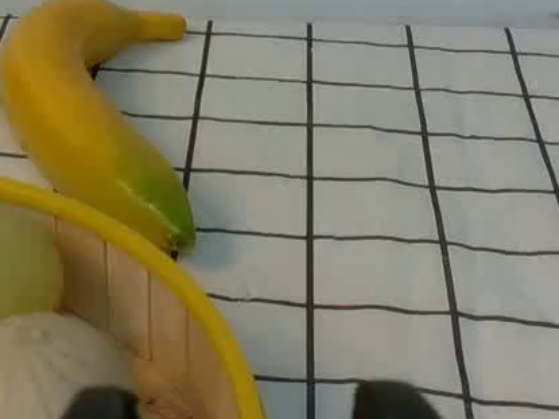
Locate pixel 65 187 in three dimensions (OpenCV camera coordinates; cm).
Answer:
(-7.8, -0.8, 44.1)

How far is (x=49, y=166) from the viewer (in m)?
0.44

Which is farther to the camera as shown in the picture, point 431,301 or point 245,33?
point 245,33

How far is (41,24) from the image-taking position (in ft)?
1.64

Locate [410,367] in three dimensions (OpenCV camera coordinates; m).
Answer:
(0.041, 0.050, 0.392)

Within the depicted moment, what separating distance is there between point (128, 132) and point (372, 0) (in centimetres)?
19.6

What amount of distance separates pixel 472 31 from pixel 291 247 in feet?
0.67

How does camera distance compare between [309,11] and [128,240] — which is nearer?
[128,240]

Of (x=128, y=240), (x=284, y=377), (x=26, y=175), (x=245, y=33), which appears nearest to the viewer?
(x=128, y=240)

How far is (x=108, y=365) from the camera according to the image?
31.4 cm

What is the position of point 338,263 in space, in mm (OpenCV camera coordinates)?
(21, 19, 436)

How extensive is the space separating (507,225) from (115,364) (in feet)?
0.64

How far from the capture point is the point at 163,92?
0.53 metres

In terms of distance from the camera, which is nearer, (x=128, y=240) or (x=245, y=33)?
(x=128, y=240)

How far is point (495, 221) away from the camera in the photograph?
0.46 meters

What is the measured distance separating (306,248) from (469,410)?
3.66 inches

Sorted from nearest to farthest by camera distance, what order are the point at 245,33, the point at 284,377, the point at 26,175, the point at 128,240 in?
the point at 128,240 → the point at 284,377 → the point at 26,175 → the point at 245,33

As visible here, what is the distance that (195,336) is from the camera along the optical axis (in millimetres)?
315

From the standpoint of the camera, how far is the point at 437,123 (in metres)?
0.52

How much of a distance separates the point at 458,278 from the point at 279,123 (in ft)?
0.39

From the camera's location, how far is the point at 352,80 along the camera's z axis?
55.1cm

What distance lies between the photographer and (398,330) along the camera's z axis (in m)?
0.41

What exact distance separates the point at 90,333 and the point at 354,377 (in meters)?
0.10
